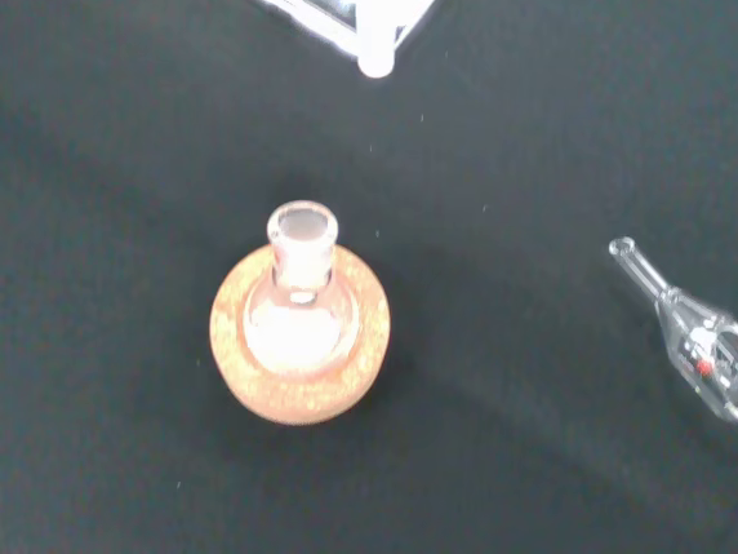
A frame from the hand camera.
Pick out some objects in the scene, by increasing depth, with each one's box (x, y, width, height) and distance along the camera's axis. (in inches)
round glass flask: [243, 201, 116, 177], 12.9 in
cork ring stand: [210, 245, 180, 180], 13.2 in

